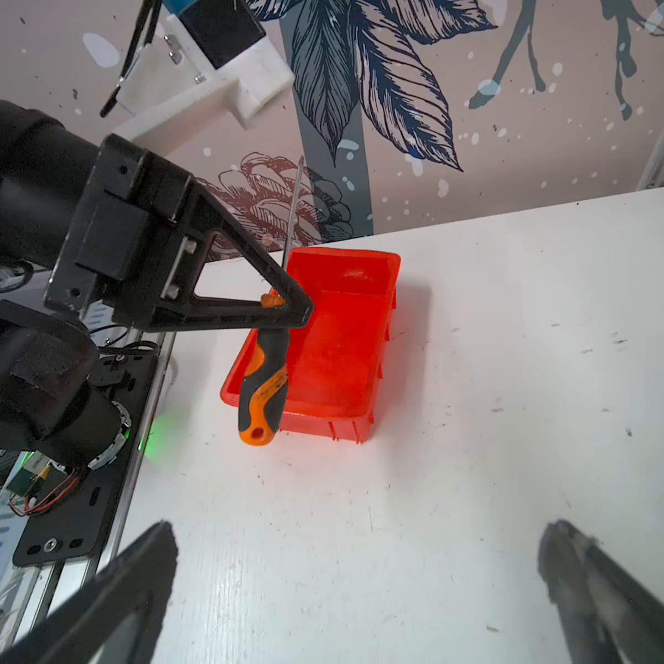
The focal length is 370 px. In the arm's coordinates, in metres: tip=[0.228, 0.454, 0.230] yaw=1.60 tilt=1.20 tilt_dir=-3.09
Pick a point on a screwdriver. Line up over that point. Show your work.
Screwdriver: at (265, 385)
Where the gripper would land: (377, 632)
Gap right in the picture ≈ -0.052 m
Gap up in the picture ≈ 0.087 m
Picture right, in the arm's axes = (cos(yaw), sin(yaw)) = (cos(1.60), sin(1.60)) = (-0.029, 1.000)
Picture up, in the arm's axes = (-sin(yaw), cos(yaw)) = (-1.000, -0.029)
Move = gap right · picture right + gap up · picture up = -0.052 · (-0.029, 1.000) + 0.087 · (-1.000, -0.029) = (-0.085, -0.055) m
New position = tip + move = (0.228, 0.454) + (-0.085, -0.055) = (0.143, 0.399) m
Distance to move = √((-0.085)² + (-0.055)²) = 0.101 m
Lined up to begin with (within 0.02 m)? 0.101 ≥ 0.02, so no
